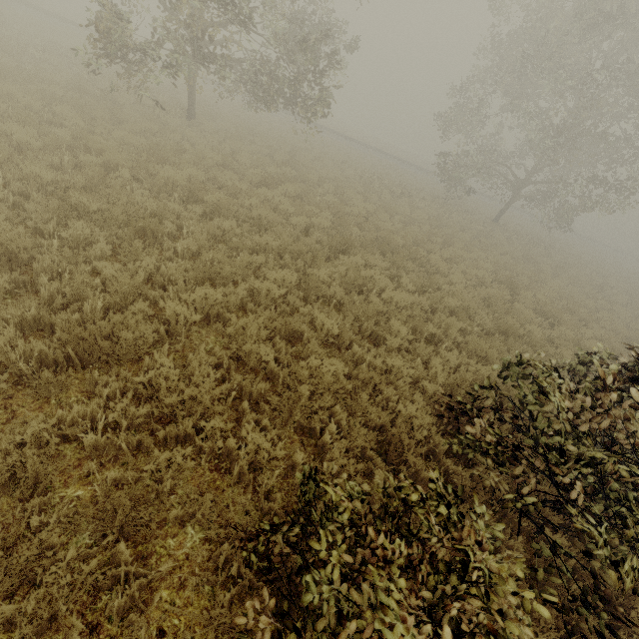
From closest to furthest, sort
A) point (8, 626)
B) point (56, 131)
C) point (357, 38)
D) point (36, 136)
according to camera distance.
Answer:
point (8, 626) → point (36, 136) → point (56, 131) → point (357, 38)

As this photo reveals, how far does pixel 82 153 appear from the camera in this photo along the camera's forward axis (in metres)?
8.55

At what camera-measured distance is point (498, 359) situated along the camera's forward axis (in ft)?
24.9

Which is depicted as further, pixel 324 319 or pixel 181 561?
pixel 324 319

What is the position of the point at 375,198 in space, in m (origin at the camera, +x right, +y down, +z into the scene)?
(2.98, -6.41, 16.89)

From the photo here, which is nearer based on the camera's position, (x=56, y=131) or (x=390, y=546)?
(x=390, y=546)

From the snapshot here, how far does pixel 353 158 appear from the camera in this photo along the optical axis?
83.3 ft

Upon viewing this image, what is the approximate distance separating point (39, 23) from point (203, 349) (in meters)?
31.4

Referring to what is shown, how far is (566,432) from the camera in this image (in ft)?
12.1

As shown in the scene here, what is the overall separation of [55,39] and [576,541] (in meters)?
29.8

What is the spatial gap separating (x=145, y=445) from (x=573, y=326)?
13545 millimetres

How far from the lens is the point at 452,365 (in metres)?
6.71

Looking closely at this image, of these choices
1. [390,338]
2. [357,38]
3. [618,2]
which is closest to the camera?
[390,338]

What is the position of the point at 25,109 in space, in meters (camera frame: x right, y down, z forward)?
(-8.56, -6.12, 9.30)

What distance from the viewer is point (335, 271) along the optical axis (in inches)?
325

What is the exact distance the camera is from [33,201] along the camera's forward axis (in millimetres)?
6145

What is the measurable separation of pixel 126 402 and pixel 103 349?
1.11m

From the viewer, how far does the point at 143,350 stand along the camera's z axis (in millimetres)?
4371

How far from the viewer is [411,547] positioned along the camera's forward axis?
2.25 m

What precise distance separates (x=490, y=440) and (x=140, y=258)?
614cm

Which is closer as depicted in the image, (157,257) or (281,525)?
(281,525)

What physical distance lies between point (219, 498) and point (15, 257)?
497 cm
